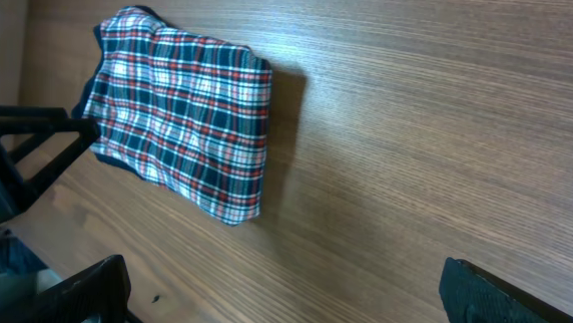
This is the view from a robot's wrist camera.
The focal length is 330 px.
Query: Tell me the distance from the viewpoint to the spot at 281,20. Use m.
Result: Roughly 0.394 metres.
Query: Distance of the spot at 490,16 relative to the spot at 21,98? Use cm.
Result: Close to 92.1 centimetres.
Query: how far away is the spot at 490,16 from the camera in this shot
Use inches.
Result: Looks like 11.2 inches.
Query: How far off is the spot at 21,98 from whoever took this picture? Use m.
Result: The depth is 0.749 metres.
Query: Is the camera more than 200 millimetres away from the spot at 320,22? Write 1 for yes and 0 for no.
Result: 1
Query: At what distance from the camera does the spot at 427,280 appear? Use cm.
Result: 32.5 centimetres from the camera.
